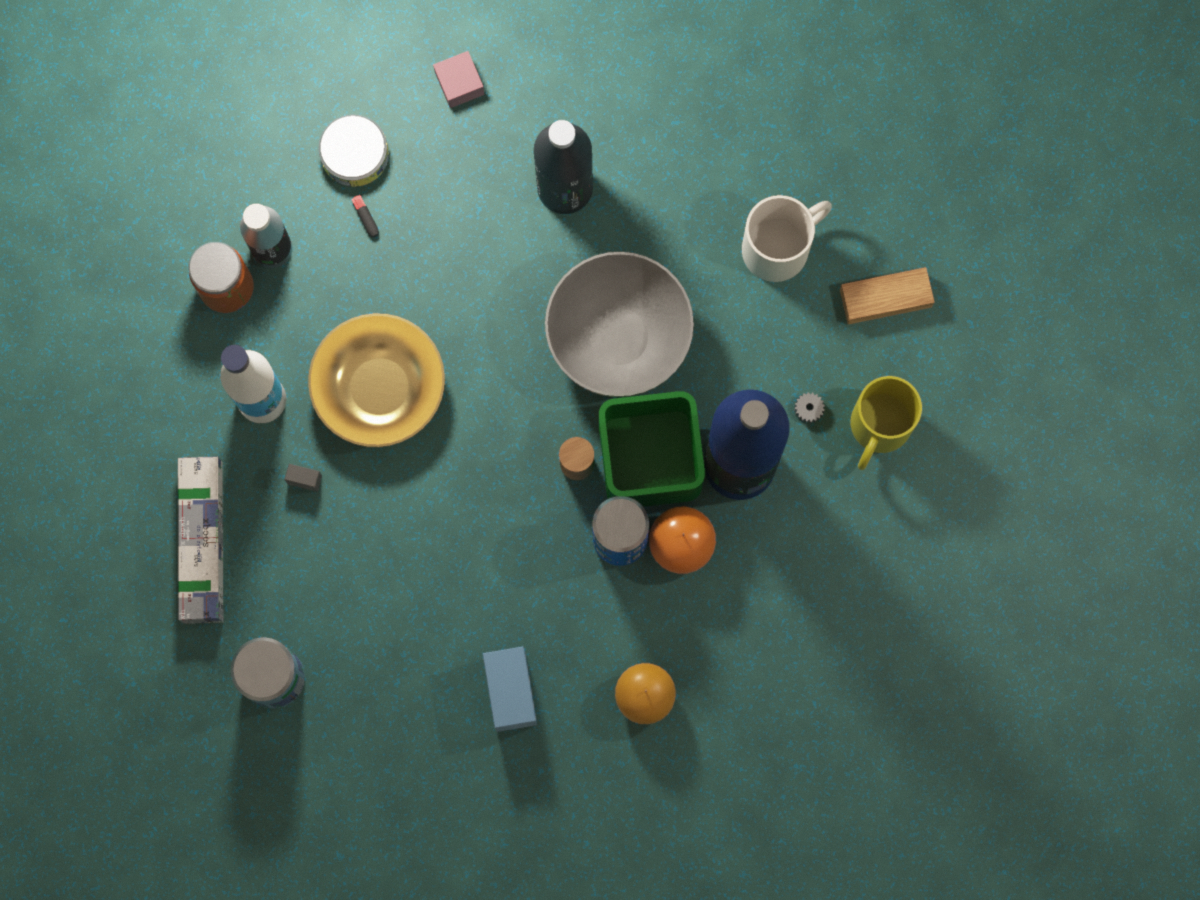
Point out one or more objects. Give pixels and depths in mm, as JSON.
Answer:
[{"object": "bowl", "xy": [376, 380], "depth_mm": 3043}, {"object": "bottle", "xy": [563, 167], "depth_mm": 2921}]

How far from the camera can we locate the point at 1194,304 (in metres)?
3.06

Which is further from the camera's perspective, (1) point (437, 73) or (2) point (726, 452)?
(1) point (437, 73)

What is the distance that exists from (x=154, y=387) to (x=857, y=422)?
862 mm

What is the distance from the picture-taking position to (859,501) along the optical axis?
118.79 inches

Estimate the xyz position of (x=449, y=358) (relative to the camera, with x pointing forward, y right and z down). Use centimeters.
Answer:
(305.2, -18.6, -11.3)

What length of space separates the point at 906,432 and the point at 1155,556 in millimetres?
351

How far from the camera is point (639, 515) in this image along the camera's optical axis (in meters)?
2.89

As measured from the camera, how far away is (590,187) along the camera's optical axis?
3.04 m

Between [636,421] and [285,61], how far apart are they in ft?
2.10

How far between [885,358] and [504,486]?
0.49 m

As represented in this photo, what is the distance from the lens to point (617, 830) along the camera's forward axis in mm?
2944

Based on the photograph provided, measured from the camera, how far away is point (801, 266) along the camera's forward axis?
3051 millimetres

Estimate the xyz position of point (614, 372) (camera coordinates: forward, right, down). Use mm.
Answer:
(3041, 18, -95)

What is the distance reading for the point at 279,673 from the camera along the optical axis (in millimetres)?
2870

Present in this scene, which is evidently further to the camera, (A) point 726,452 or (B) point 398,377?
(B) point 398,377

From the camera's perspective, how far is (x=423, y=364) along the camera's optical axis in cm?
303.4
